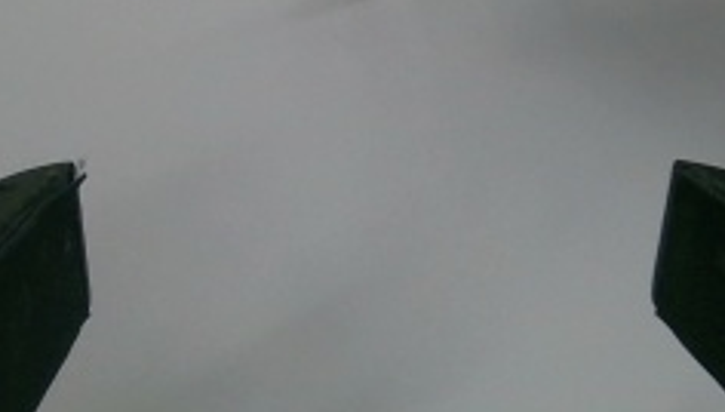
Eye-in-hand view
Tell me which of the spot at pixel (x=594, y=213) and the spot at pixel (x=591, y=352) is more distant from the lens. spot at pixel (x=594, y=213)
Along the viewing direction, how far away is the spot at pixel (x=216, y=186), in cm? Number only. 22.3
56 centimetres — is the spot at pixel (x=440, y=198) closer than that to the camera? yes
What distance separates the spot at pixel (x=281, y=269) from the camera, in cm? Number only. 20.6
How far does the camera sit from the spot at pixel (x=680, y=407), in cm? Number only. 20.1
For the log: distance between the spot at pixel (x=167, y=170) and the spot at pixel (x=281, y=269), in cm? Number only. 5.4
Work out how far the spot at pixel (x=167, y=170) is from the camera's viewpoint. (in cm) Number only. 22.3
